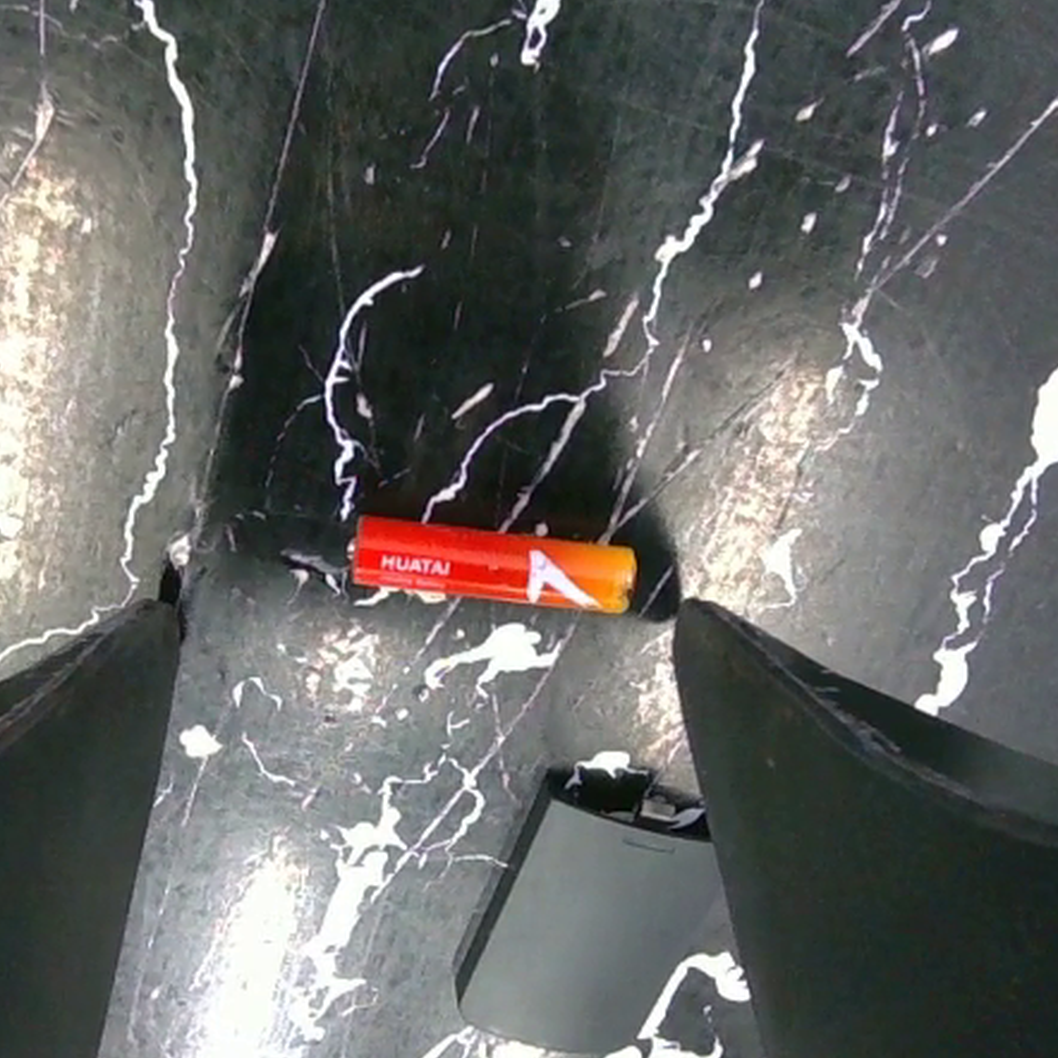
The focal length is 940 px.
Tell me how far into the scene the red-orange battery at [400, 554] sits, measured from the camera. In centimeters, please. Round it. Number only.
14
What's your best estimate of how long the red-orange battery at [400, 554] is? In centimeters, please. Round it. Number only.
4
